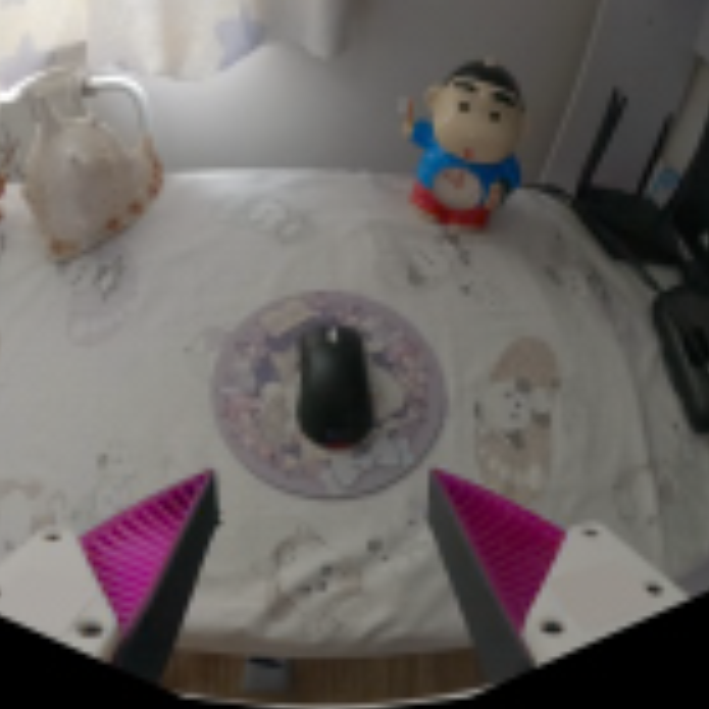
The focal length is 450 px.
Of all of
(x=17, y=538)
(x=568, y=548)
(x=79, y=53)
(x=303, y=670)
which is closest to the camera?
(x=568, y=548)

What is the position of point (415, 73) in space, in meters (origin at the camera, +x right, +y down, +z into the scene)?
(0.117, -0.493, 0.676)

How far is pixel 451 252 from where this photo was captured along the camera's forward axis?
55.5 cm

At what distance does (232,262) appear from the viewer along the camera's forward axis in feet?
1.645

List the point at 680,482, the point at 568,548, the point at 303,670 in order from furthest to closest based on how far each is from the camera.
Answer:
the point at 303,670
the point at 680,482
the point at 568,548

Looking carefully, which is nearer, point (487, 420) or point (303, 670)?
point (487, 420)

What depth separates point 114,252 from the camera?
0.485 m

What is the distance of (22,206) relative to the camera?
0.505 metres

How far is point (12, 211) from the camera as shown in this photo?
19.58 inches

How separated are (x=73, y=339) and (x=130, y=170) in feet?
0.766

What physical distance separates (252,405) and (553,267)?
0.439 m

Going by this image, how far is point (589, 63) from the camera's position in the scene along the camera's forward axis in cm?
60.9

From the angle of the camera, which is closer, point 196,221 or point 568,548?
point 568,548

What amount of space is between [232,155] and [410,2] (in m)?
0.465

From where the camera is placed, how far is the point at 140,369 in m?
0.412

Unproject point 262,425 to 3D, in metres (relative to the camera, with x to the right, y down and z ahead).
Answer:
(-0.083, 0.067, 0.401)

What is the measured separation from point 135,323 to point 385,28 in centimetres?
61.0

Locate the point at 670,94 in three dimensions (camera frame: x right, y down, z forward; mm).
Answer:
(681, -512, 622)

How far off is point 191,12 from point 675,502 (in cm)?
89.4

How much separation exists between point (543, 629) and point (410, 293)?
1.506ft

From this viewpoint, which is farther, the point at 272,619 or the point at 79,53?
the point at 79,53

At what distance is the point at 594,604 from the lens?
7.2 cm

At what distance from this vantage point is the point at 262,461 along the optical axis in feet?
1.260
